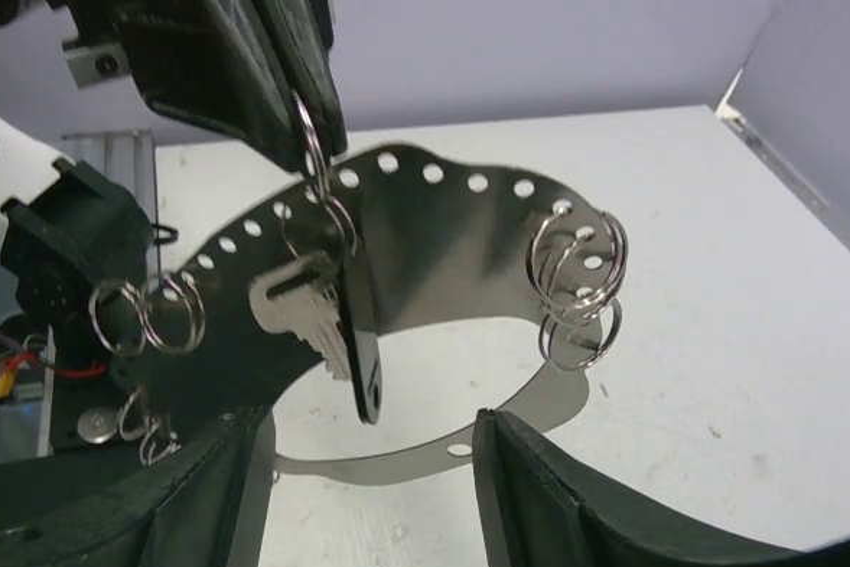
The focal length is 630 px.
How far are the fingers' ends from the small silver key? Round it. -> 3 cm.
